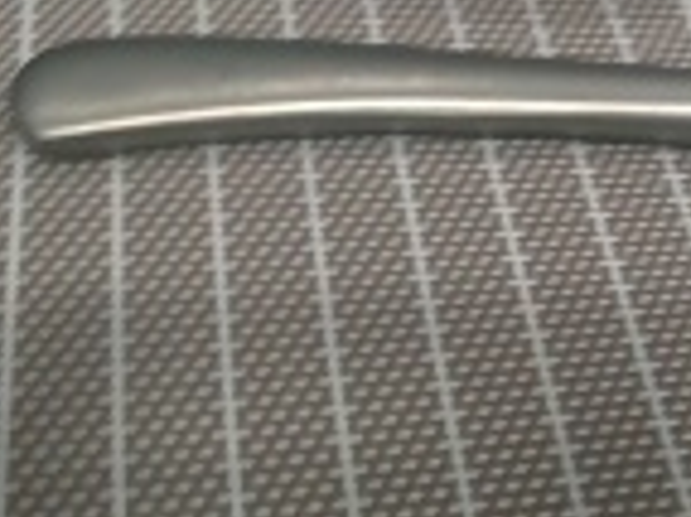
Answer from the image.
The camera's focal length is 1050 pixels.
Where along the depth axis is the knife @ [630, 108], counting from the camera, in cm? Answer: The camera is 15.2 centimeters from the knife @ [630, 108].
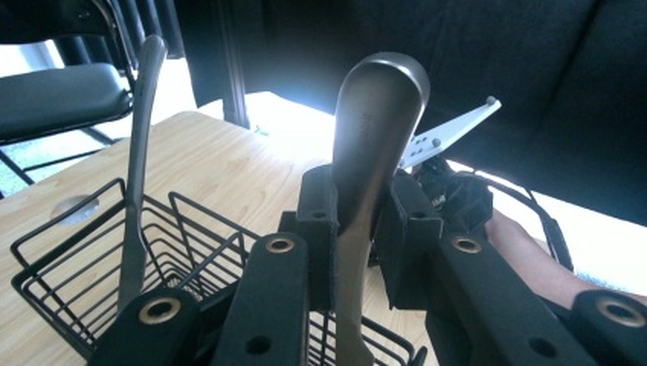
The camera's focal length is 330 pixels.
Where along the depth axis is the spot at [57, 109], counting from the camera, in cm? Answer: The camera is 88.6 centimeters from the spot at [57, 109].
